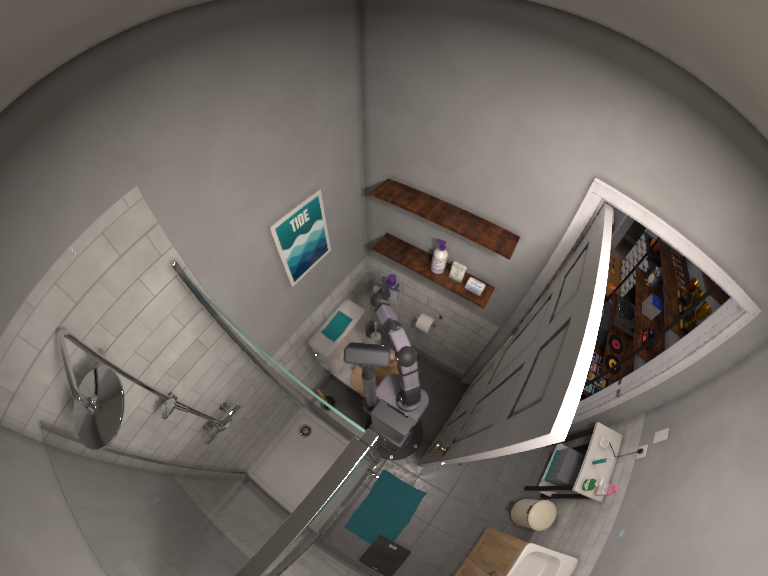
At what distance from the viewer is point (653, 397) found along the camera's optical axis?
116.2 cm

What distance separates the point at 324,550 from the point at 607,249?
252.2 centimetres

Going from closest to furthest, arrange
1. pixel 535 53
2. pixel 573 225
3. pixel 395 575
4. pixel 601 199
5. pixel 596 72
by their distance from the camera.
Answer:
pixel 596 72
pixel 535 53
pixel 601 199
pixel 573 225
pixel 395 575

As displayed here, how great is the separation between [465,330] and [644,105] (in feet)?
5.460

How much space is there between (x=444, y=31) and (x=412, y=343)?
2292 millimetres

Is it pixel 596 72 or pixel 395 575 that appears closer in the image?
pixel 596 72

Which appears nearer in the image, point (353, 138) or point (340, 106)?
point (340, 106)

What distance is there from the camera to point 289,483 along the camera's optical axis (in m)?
1.887

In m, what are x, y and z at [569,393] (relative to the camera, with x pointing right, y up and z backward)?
(0.346, -0.197, -0.445)

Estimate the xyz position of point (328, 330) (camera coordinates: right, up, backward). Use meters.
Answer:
(-0.359, -0.275, -1.853)

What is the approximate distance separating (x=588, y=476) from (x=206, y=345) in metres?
2.251

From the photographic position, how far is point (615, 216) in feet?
12.018

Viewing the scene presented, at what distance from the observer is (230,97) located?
0.646 m

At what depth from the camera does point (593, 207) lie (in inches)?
33.39

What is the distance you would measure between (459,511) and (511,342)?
1.496m

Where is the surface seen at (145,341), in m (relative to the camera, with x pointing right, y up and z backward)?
(-0.823, -0.185, -0.762)

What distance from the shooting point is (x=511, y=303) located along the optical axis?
148.1cm

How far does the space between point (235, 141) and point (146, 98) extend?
13.25 inches

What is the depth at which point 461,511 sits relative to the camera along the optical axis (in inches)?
70.80

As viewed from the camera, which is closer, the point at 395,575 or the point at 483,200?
the point at 483,200

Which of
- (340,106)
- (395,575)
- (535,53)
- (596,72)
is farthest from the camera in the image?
(395,575)

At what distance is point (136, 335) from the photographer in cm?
72.0

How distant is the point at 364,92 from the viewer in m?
1.088
